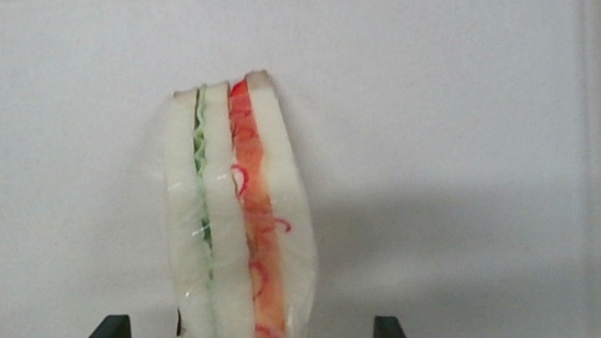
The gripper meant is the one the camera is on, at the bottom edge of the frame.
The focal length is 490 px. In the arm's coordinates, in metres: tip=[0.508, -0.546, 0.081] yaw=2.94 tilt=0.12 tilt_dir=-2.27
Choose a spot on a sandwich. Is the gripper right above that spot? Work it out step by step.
Sandwich: pixel (240, 256)
Spot straight below the gripper: (255, 329)
Error right in the image ≈ -0.004 m
Error up in the image ≈ 0.027 m
Image right, in the arm's axes = (cos(yaw), sin(yaw)) = (cos(2.94), sin(2.94)) = (-0.980, 0.200)
Image up, in the arm's axes = (-sin(yaw), cos(yaw)) = (-0.200, -0.980)
Move = error right × image right + error up × image up = -0.004 × (-0.980, 0.200) + 0.027 × (-0.200, -0.980) = (-0.001, -0.027) m
Goal = tip + move = (0.508, -0.546) + (-0.001, -0.027) = (0.507, -0.573) m
Length of the move = √((-0.001)² + (-0.027)²) = 0.027 m
Lined up (within 0.02 m)? 0.027 ≥ 0.02, so no
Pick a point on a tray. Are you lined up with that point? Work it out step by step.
Tray: pixel (475, 119)
Spot straight below the gripper: (255, 329)
Error right in the image ≈ 0.108 m
Error up in the image ≈ 0.074 m
Image right, in the arm's axes = (cos(yaw), sin(yaw)) = (cos(2.94), sin(2.94)) = (-0.980, 0.200)
Image up, in the arm's axes = (-sin(yaw), cos(yaw)) = (-0.200, -0.980)
Move = error right × image right + error up × image up = 0.108 × (-0.980, 0.200) + 0.074 × (-0.200, -0.980) = (-0.121, -0.051) m
Goal = tip + move = (0.508, -0.546) + (-0.121, -0.051) = (0.387, -0.597) m
Length of the move = √((-0.121)² + (-0.051)²) = 0.131 m
Lined up (within 0.02 m)? 0.131 ≥ 0.02, so no
